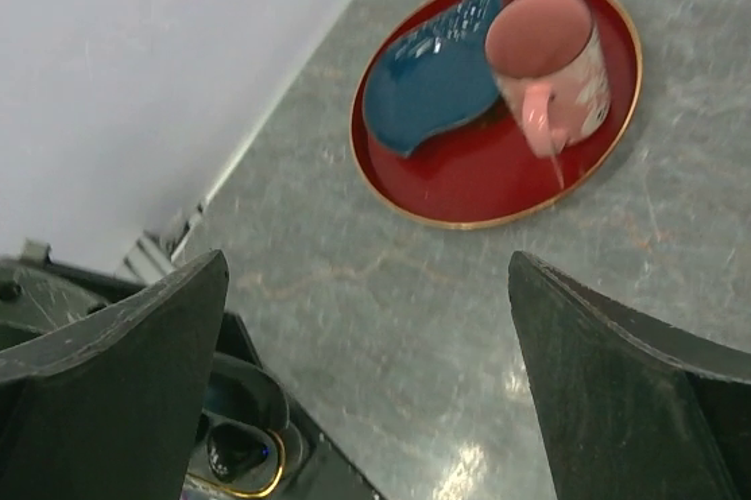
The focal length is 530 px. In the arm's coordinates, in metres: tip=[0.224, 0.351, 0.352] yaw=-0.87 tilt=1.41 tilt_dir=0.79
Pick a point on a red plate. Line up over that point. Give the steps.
Red plate: pixel (476, 175)
Where the gripper would land: (577, 403)
Offset right in the picture ≈ -0.054 m
Offset up in the picture ≈ 0.215 m
Picture right, in the arm's axes = (cos(yaw), sin(yaw)) = (cos(-0.87), sin(-0.87)) = (0.645, -0.764)
Picture up, in the arm's axes = (-sin(yaw), cos(yaw)) = (0.764, 0.645)
Move = offset right × picture right + offset up × picture up = -0.054 × (0.645, -0.764) + 0.215 × (0.764, 0.645) = (0.129, 0.180) m
Goal = tip + move = (0.224, 0.351) + (0.129, 0.180) = (0.353, 0.531) m
Distance to move = √(0.129² + 0.180²) = 0.221 m
Already lined up (within 0.02 m)? 0.221 ≥ 0.02, so no
